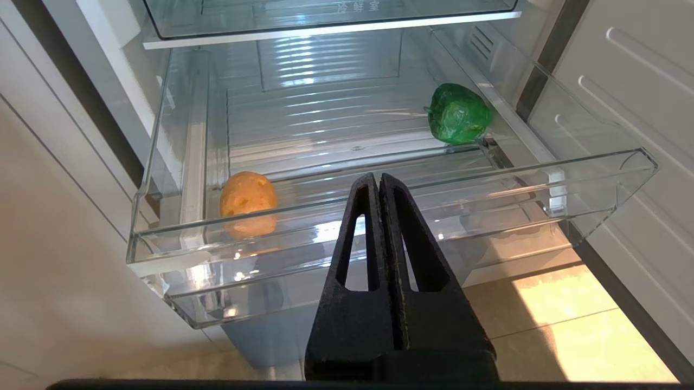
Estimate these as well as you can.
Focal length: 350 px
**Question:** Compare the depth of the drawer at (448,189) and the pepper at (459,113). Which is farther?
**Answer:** pepper

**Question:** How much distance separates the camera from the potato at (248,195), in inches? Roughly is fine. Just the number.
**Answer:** 14

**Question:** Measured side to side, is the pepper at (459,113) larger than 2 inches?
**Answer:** Yep.

